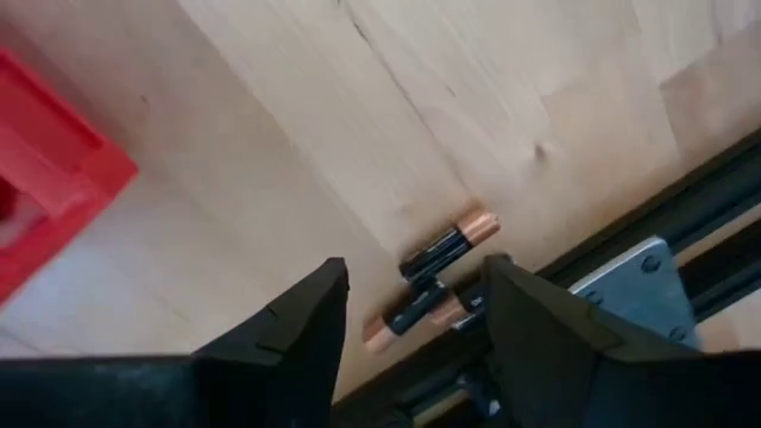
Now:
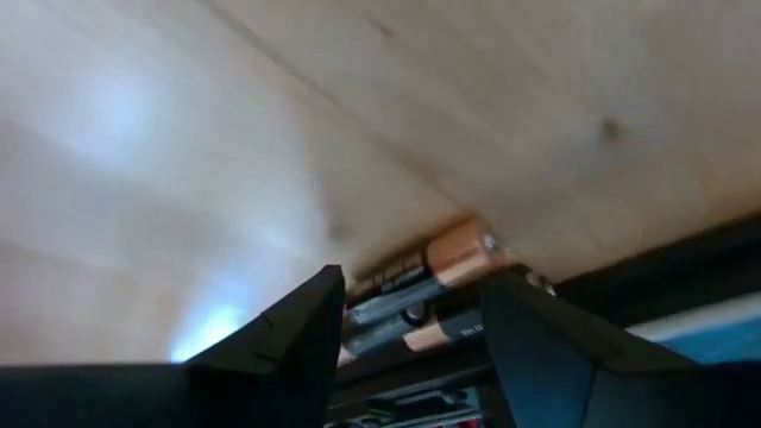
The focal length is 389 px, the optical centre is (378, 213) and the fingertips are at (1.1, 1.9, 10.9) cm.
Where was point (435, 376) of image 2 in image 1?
[451, 361]
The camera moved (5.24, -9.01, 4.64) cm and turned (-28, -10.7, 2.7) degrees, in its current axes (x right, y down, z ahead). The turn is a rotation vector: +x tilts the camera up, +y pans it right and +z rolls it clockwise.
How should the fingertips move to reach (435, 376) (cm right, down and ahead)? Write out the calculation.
In image 1: (451, 361)
Lens distortion: small
With the camera's turn undone = (451, 361) rotated by (28, 10.7, -2.7) degrees = (527, 161)
Shift in y = 161 - 376 = -215 px
Pixels from centre = 161 - 213 = -52 px
Depth = (focal length × move down - pixels from centre × move ahead) / shift = (389 × (-9.01) - (-52) × 4.64) / (-215) = (-3504.89 - (-241.28)) / (-215) = -3263.61 / (-215) = 15.2 cm
Right of the camera = (x - centre x) × depth / focal length = (435 - 378) × 15.2 / 389 = 2.2 cm
Down from the camera = (y - centre y) × depth / focal length = (376 - 213) × 15.2 / 389 = 6.4 cm
From the fingertips = (right, down, depth) - fingertips = (2.2, 6.4, 15.2) - (1.1, 1.9, 10.9) = (1.1, 4.5, 4.3) cm
Between the fingers? no
